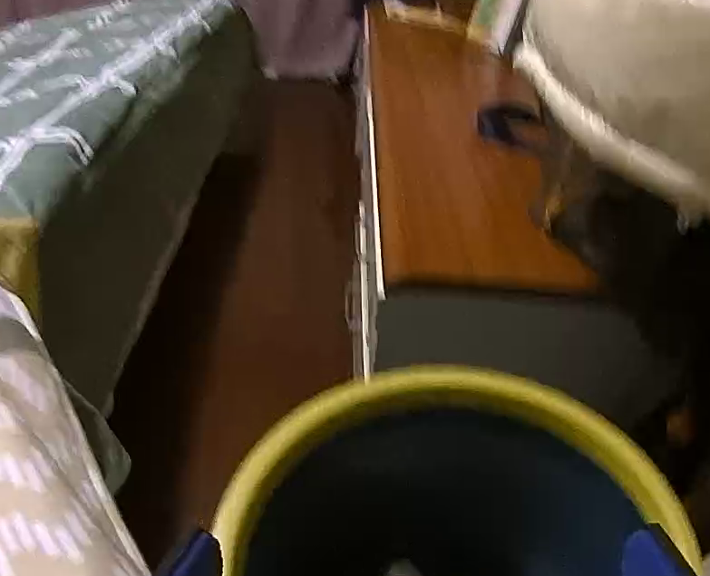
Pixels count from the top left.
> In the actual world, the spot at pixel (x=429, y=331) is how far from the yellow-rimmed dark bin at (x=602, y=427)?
34.3 centimeters
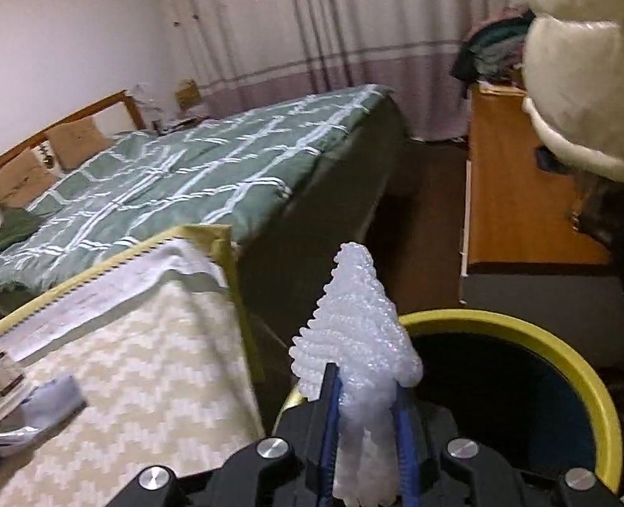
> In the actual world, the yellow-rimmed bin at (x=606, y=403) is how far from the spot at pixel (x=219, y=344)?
31.3 centimeters
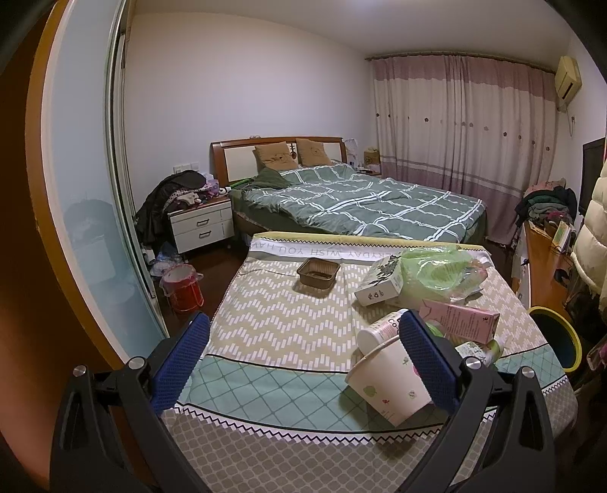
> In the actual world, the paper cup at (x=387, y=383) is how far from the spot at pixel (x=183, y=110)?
255.4 centimeters
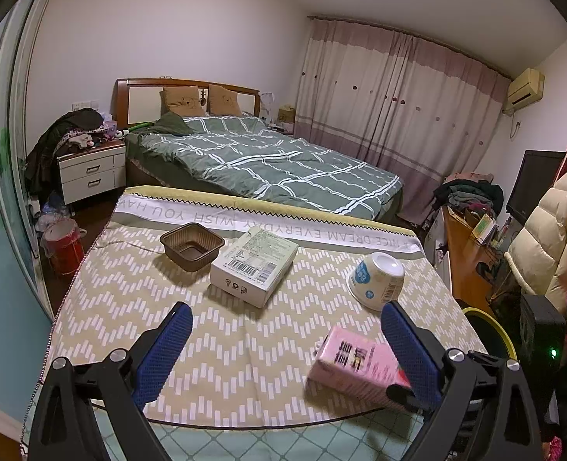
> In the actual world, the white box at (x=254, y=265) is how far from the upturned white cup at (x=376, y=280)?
16.8 centimeters
